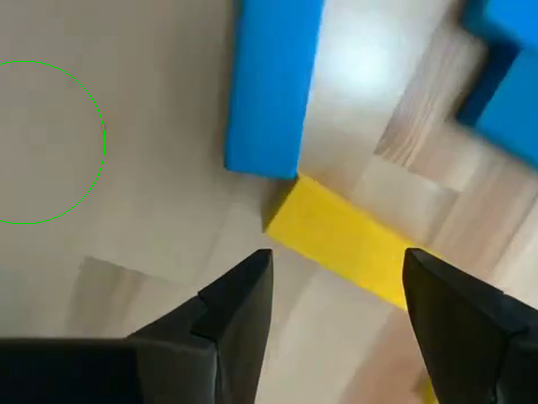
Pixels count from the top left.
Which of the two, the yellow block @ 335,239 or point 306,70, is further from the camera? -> the yellow block @ 335,239
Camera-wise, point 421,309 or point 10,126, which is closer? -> point 421,309
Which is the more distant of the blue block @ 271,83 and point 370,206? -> point 370,206
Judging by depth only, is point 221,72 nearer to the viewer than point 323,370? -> yes
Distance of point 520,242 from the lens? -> around 154 millimeters
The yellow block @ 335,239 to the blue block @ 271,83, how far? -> around 59 millimeters
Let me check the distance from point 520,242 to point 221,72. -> around 146 millimeters
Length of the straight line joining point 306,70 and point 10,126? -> around 100 millimeters
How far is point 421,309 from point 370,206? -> around 63 millimeters
